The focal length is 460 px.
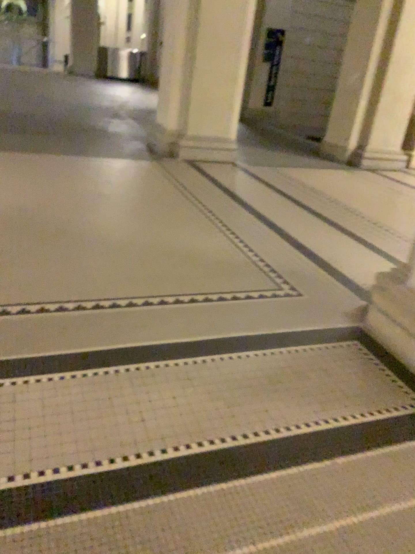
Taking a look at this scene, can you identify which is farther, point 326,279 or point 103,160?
point 103,160

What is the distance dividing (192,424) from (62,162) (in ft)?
12.2

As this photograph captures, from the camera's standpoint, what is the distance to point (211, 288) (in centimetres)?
250

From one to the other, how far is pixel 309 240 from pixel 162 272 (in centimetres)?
134

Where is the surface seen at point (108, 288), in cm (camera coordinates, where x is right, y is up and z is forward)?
(-50, -9, 235)

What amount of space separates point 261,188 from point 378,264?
1816 mm

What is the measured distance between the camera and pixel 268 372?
188 centimetres

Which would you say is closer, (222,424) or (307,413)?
(222,424)

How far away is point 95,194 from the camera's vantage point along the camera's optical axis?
3.77 meters

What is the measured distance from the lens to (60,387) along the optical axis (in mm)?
1631

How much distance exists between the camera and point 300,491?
1.36 meters

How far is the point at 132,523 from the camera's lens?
47.3 inches

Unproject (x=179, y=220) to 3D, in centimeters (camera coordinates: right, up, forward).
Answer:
(-20, 37, 347)

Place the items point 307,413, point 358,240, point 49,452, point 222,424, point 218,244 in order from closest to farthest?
point 49,452 → point 222,424 → point 307,413 → point 218,244 → point 358,240

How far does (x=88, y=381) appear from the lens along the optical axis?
169 cm

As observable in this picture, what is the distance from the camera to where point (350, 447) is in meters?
1.55

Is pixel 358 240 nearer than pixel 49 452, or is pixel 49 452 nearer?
pixel 49 452

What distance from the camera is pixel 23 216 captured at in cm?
312

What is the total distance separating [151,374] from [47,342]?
45 centimetres

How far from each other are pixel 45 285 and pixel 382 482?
169 centimetres

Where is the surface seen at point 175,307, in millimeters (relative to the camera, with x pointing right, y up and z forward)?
(-154, -177, 2260)

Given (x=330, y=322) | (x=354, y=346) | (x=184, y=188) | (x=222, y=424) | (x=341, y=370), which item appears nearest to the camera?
(x=222, y=424)

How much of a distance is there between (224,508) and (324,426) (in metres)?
0.51
